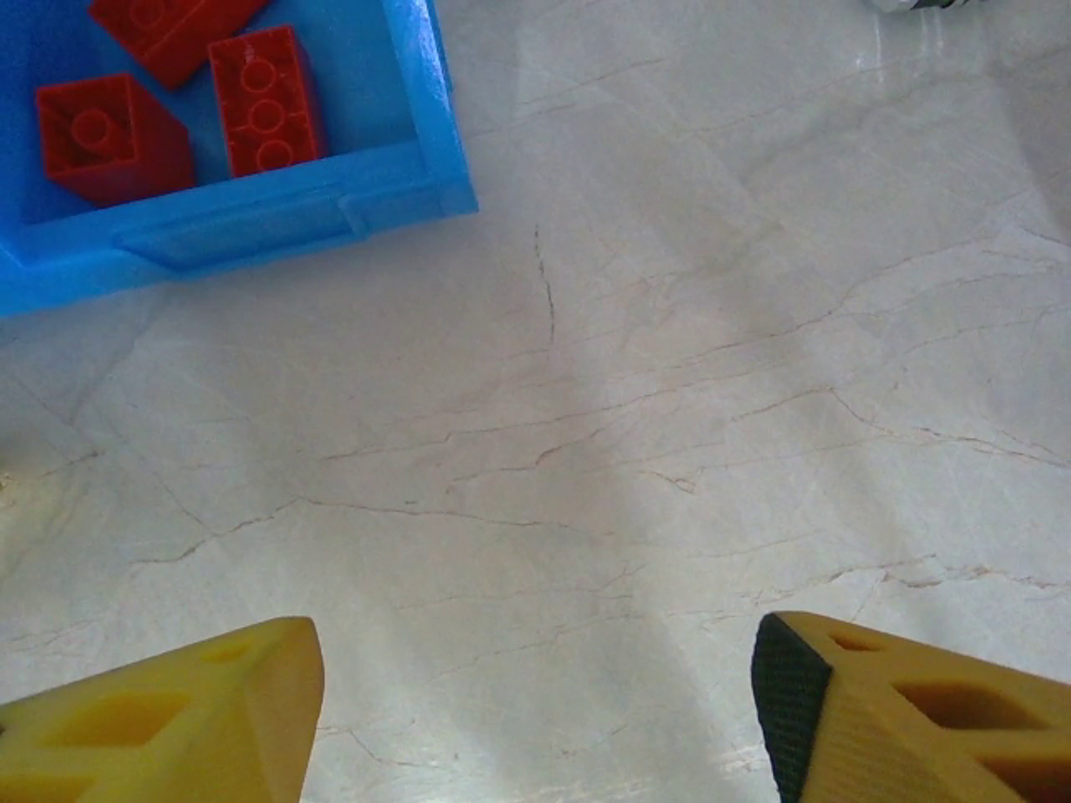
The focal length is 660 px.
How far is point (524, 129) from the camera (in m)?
0.26
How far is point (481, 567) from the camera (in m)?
0.24
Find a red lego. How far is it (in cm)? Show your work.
Position in the image: (117, 149)
Edge pixels: (44, 151), (184, 129)
Span in pixels = sqrt((184 - 44)^2 + (151 - 129)^2) = 142 px
True span: about 4.8 cm
Depth = focal length * true span / span in pixels = 660 * 4.8 / 142 = 22.3 cm
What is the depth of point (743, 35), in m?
0.26
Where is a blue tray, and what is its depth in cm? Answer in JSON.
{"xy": [399, 171], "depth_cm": 20.1}
